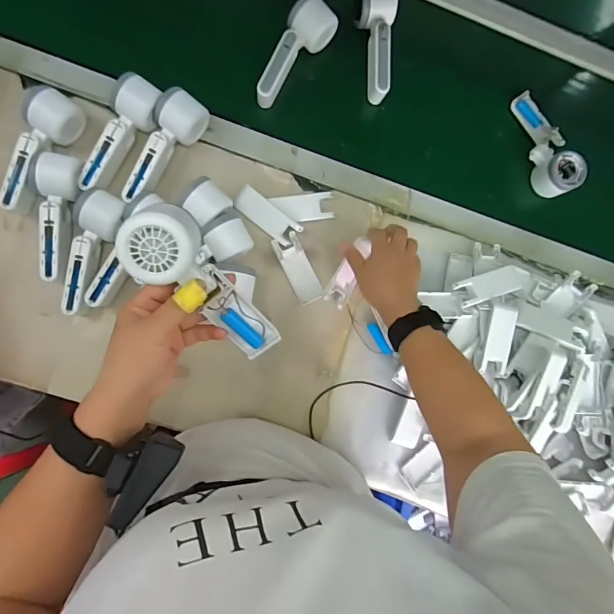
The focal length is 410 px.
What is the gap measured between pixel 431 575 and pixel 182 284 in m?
0.265

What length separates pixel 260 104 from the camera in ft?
1.905

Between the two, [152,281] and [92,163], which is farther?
[92,163]

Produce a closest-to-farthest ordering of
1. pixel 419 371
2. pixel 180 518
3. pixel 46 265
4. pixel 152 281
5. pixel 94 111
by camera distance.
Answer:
1. pixel 180 518
2. pixel 152 281
3. pixel 419 371
4. pixel 46 265
5. pixel 94 111

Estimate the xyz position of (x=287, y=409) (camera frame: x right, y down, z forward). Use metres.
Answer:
(-0.028, 0.148, 0.592)

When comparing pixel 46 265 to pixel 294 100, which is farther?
pixel 294 100

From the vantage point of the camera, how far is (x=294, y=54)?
0.582 metres

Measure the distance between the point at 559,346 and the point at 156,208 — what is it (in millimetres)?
546

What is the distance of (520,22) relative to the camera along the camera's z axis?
2.181 feet

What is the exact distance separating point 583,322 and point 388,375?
11.33 inches

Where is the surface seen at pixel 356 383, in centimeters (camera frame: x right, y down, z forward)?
(7.1, 11.0, 59.6)

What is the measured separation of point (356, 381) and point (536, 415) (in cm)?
24.5

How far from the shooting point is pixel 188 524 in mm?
245

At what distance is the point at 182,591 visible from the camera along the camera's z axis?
0.214m

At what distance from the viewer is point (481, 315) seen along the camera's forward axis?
0.581m

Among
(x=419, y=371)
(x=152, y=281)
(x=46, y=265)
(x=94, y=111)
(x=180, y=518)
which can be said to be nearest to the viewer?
(x=180, y=518)

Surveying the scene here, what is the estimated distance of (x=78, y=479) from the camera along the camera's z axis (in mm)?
315

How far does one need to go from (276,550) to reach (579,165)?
2.112 ft

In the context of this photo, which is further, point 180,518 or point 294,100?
point 294,100

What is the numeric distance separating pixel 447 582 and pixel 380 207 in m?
0.484

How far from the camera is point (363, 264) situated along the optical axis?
538mm

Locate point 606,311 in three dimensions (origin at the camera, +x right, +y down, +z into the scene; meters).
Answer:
(0.443, 0.006, 0.606)

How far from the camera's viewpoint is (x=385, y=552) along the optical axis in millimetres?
243
